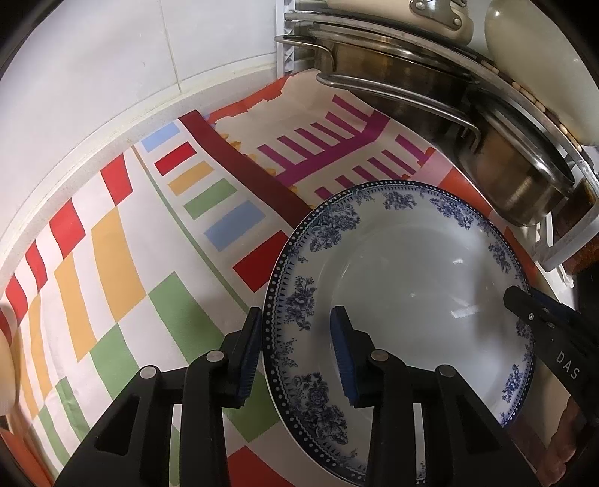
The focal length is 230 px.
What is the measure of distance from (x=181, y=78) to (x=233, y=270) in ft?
0.763

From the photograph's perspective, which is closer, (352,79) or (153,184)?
(352,79)

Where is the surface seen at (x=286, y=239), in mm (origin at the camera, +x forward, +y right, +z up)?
(152, -7, 10)

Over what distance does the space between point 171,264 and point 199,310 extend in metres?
0.041

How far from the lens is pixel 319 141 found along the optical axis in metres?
0.206

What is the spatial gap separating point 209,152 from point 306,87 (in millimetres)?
136

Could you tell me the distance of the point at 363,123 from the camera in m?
0.209

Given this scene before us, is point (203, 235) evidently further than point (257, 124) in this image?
No

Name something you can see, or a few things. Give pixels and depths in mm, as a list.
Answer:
- matt woven cloth (124, 240): 152 mm
- round blue-and-white floral porcelain plate (404, 285): 136 mm
- colourful checked cloth (112, 262): 142 mm

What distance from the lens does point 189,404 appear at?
0.052m

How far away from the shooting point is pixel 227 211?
0.163 m

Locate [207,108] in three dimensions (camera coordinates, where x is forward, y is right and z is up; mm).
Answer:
(215, -105, 171)

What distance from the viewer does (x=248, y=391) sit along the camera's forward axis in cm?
7.4

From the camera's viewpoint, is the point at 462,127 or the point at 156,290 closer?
the point at 156,290

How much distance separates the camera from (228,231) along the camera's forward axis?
0.155m

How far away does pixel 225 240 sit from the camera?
0.152 meters

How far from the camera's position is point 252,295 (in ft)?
0.441

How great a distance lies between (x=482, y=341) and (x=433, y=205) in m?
0.112
